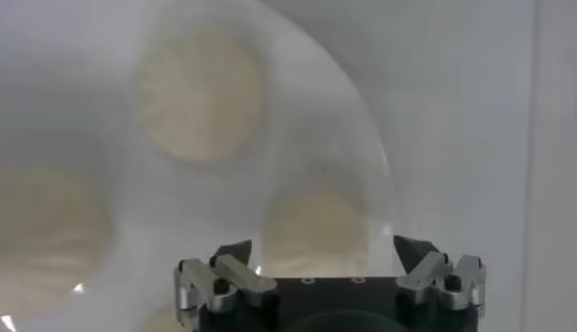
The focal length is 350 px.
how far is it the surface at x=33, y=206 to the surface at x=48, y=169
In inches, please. 1 in
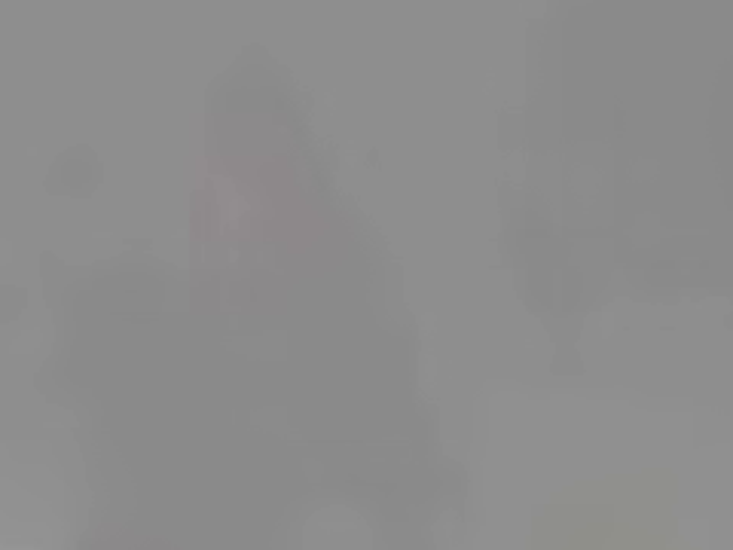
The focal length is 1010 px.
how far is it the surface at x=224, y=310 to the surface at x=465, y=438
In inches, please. 8 in
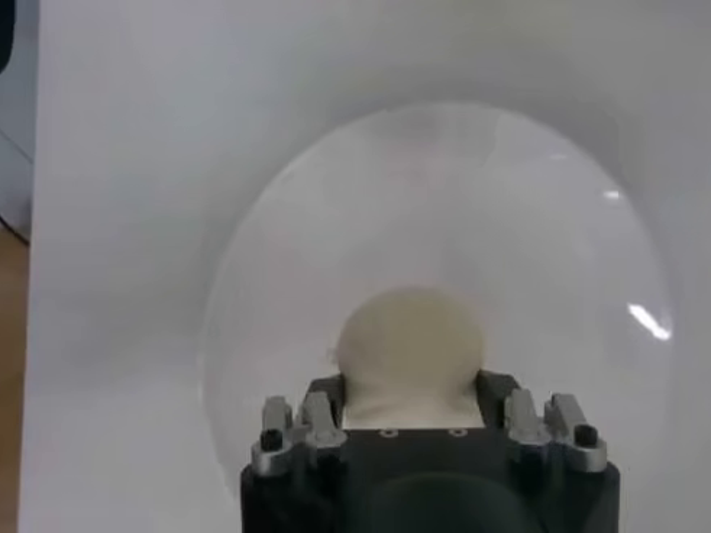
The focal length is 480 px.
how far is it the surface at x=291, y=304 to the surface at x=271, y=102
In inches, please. 5 in
